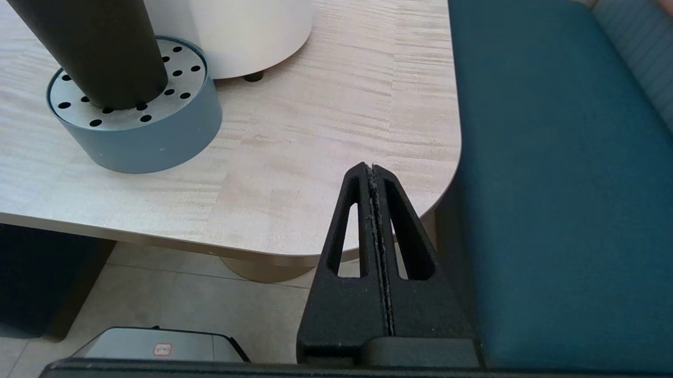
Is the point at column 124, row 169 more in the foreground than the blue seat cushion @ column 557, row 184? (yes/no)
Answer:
yes
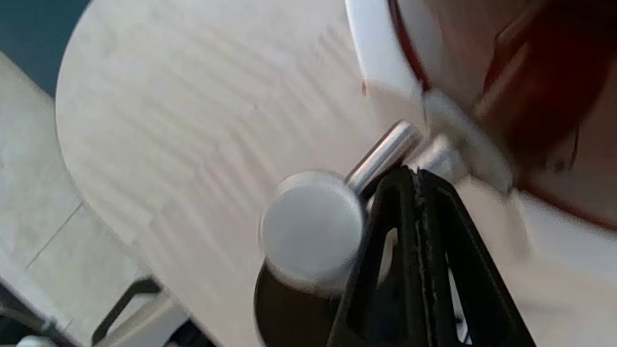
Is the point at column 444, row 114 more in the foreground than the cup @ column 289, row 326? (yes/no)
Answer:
yes
